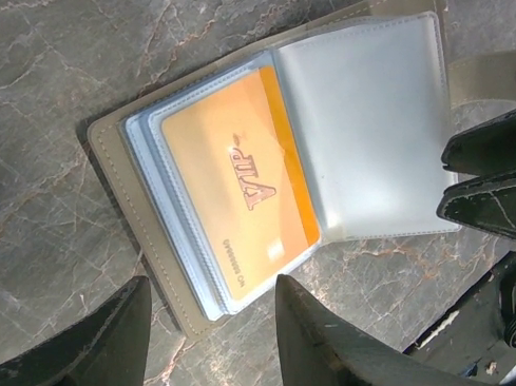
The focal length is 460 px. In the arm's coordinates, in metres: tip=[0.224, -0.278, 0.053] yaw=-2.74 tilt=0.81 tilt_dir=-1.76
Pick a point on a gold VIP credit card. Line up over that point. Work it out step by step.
Gold VIP credit card: at (227, 133)
Spot straight below the gripper: (162, 256)
Gap right in the picture ≈ 0.025 m
Gap up in the picture ≈ 0.047 m
Picture right, in the arm's axes = (cos(yaw), sin(yaw)) = (cos(-2.74), sin(-2.74)) = (-0.920, -0.391)
Picture up, in the arm's axes = (-sin(yaw), cos(yaw)) = (0.391, -0.920)
Move = gap right × picture right + gap up × picture up = 0.025 × (-0.920, -0.391) + 0.047 × (0.391, -0.920) = (-0.005, -0.053) m
Goal = tip + move = (0.224, -0.278) + (-0.005, -0.053) = (0.219, -0.331) m
Distance to move = √((-0.005)² + (-0.053)²) = 0.053 m
Lined up before moving (within 0.02 m)? 0.053 ≥ 0.02, so no
